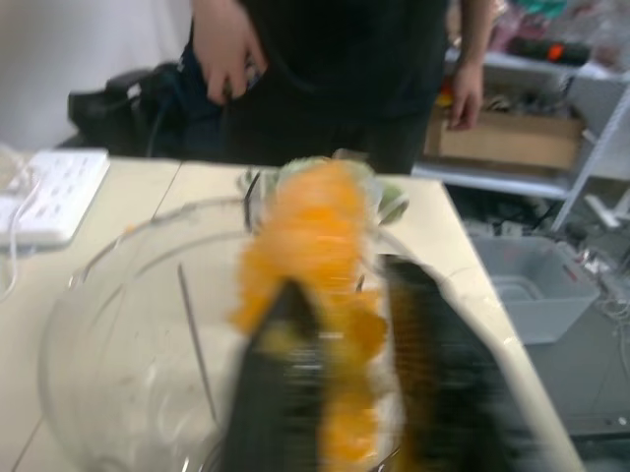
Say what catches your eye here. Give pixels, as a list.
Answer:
- person (335, 59)

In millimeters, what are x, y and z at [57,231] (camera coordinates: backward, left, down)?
(-399, 264, -4)

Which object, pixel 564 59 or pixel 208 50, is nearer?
pixel 208 50

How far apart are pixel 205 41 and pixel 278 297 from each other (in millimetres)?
524

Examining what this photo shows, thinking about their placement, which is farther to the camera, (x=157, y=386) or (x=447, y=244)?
(x=447, y=244)

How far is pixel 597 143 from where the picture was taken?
1232 mm

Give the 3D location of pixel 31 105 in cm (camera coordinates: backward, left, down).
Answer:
(-89.3, 65.2, -30.2)

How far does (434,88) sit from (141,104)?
821 mm

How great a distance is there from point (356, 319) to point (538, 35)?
137.5cm

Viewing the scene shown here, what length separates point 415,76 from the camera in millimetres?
571

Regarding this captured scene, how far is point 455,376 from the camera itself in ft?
0.22

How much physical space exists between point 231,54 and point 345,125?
0.20 metres

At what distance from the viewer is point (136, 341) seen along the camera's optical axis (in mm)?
319

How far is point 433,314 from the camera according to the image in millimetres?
77

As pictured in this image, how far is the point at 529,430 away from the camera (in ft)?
0.19

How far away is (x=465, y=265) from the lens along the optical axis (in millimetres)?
451

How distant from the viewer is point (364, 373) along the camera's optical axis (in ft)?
0.32

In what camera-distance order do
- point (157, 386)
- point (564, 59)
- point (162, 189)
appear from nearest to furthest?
point (157, 386)
point (162, 189)
point (564, 59)
